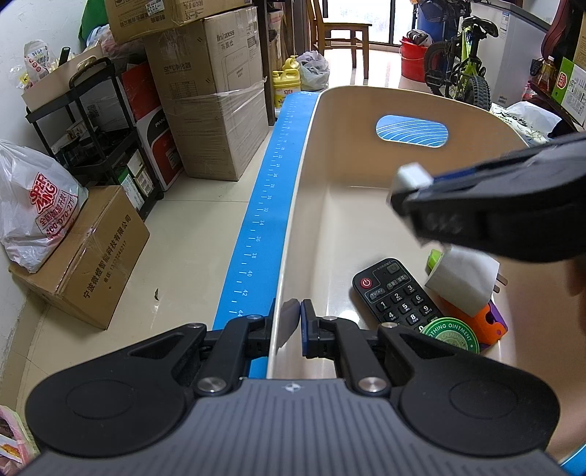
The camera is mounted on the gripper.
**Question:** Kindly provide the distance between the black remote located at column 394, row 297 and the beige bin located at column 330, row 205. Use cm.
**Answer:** 12.2 centimetres

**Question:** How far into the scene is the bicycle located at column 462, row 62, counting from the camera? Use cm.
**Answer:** 70.0 centimetres

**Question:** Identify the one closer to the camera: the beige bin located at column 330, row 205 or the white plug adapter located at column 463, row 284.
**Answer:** The white plug adapter

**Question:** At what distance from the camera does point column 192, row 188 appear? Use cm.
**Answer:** 103.8 centimetres

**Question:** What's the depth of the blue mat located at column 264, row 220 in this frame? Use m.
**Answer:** 0.289 metres

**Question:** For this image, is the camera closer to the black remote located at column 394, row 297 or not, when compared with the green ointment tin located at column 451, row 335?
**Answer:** No

